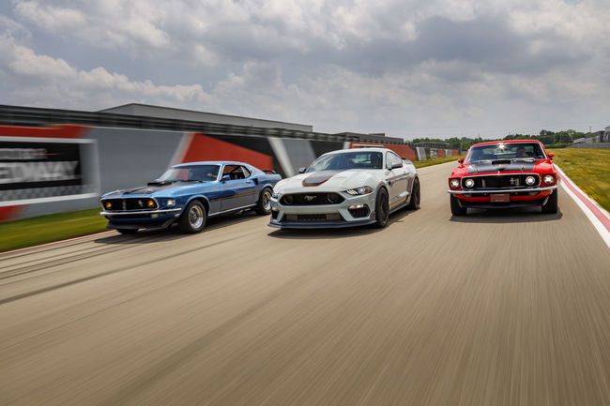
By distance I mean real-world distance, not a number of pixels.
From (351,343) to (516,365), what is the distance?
960 millimetres

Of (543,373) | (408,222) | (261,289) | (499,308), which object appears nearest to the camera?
(543,373)

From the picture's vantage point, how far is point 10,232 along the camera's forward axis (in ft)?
29.8

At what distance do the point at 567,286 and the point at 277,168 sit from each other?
1761 cm

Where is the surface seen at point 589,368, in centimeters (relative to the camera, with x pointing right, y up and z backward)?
(152, -89, -232)

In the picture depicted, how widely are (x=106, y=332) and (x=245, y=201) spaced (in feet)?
22.0

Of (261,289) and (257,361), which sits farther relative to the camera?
(261,289)

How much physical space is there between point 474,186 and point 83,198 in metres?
10.1

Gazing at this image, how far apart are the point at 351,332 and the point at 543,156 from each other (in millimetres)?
7683

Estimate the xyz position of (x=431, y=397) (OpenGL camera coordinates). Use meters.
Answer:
(0.62, -0.96, -2.14)

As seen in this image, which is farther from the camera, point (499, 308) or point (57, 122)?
point (57, 122)

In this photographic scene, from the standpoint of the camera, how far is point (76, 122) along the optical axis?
13.3m

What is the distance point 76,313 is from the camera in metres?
3.79

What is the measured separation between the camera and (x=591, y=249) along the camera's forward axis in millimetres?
5129

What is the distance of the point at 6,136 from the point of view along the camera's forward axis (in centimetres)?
1030

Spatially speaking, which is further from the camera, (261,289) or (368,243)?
(368,243)

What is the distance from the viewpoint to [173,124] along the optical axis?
57.7 feet

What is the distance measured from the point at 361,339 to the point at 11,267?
549cm

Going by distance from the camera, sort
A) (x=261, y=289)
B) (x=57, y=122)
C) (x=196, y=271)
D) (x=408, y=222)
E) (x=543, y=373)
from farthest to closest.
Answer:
(x=57, y=122) > (x=408, y=222) > (x=196, y=271) > (x=261, y=289) > (x=543, y=373)

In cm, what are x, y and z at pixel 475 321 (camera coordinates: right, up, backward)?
(121, -84, -309)

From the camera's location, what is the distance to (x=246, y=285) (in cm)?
431

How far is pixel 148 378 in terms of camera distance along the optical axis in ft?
8.12

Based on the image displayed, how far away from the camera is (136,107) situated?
33625mm
